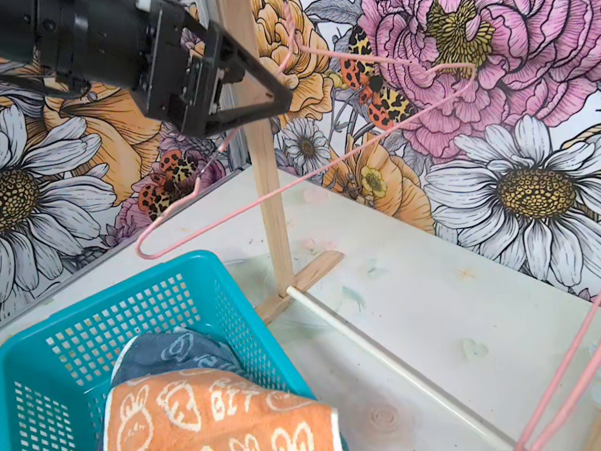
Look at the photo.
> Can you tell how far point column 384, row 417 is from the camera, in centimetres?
The depth is 45.5 cm.
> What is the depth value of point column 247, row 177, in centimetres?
Roughly 86.9 cm from the viewpoint.
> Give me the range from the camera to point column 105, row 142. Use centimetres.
I'd estimate 72.2 cm.
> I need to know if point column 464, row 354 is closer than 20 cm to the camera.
No.
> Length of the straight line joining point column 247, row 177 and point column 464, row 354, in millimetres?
That's roughly 557 mm.
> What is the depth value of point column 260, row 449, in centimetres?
Roughly 32.9 cm from the viewpoint.
